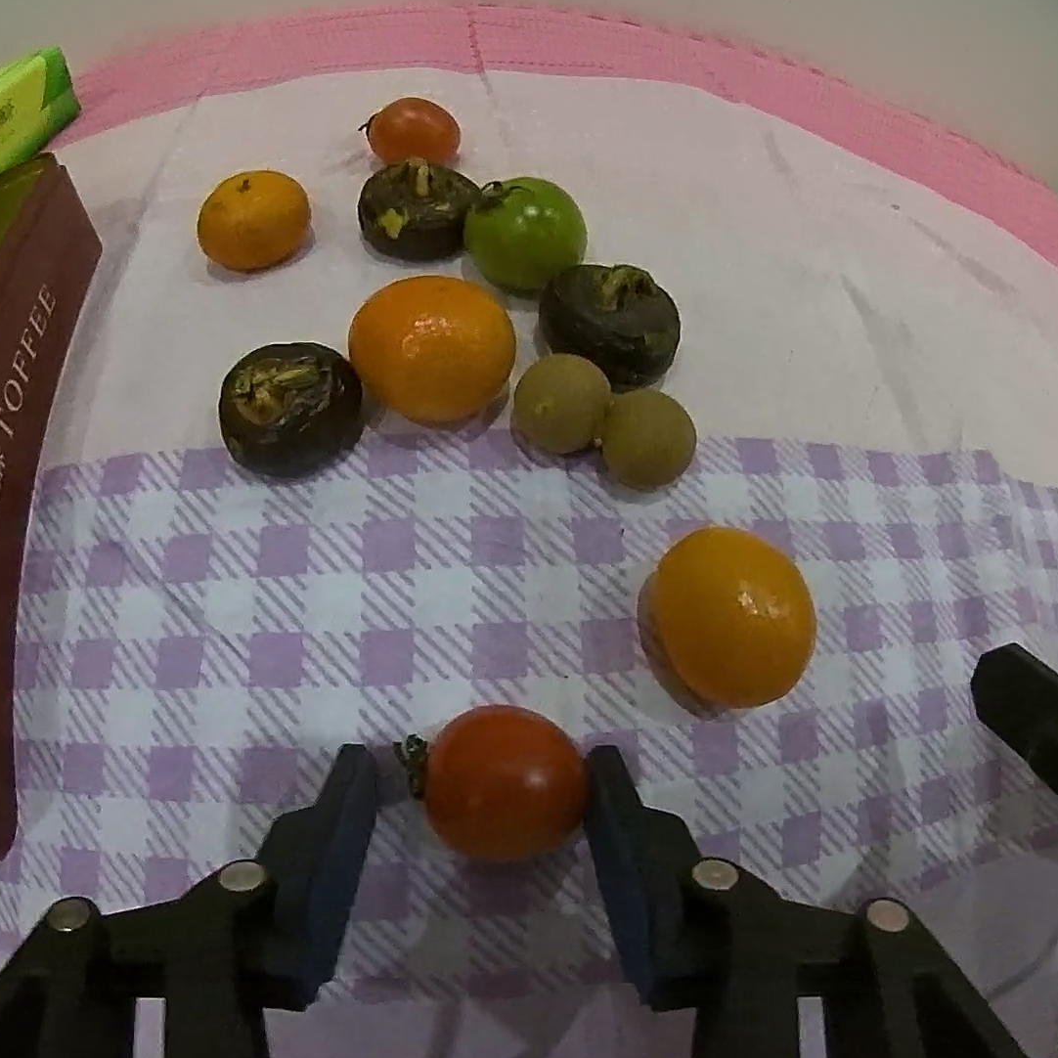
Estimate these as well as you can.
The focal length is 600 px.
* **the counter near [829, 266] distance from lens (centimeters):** 18.7
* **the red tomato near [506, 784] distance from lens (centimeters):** 10.4
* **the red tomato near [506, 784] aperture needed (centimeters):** 3.3
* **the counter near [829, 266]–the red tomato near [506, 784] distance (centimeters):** 23.4
